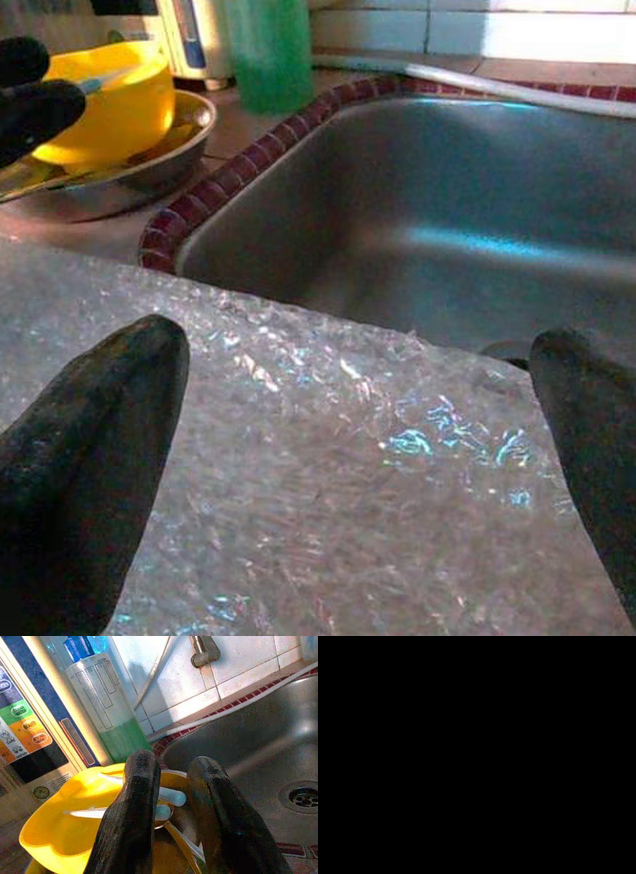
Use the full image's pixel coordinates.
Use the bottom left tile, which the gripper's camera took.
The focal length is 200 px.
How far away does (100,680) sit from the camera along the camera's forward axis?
246mm

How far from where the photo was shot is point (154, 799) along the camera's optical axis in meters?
0.069

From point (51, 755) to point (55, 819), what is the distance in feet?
0.311

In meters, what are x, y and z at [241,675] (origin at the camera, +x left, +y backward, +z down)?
(-0.203, -0.505, -0.200)

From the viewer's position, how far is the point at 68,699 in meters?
0.246

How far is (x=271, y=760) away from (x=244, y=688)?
0.192 meters

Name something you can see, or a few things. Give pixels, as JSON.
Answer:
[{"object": "utensil", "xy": [168, 796]}]

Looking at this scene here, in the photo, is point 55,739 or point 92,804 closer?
point 92,804

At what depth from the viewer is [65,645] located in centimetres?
24.4

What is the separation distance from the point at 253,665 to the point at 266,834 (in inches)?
21.82

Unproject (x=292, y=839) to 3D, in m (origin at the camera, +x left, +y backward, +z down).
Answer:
(-0.200, -0.303, 0.131)

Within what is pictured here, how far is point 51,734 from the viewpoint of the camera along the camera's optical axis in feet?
0.820

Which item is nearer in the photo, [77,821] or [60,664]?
[77,821]

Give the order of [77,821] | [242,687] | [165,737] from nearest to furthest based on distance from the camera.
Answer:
1. [77,821]
2. [165,737]
3. [242,687]

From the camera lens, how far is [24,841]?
147mm

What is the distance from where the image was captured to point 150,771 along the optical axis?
8.0 centimetres

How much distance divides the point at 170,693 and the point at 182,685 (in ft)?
0.116

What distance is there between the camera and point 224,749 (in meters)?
0.440
